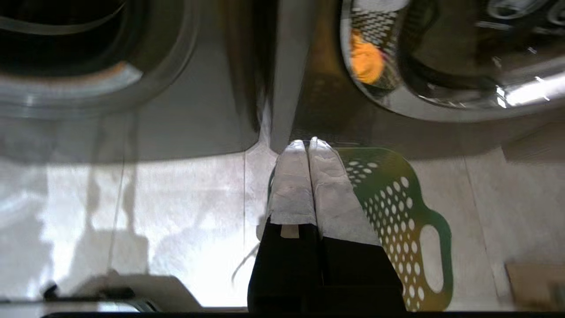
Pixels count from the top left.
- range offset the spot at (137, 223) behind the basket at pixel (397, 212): 18.8 cm
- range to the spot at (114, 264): 71.4 cm
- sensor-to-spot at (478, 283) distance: 74.5 cm
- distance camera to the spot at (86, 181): 78.0 cm
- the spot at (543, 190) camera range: 85.7 cm
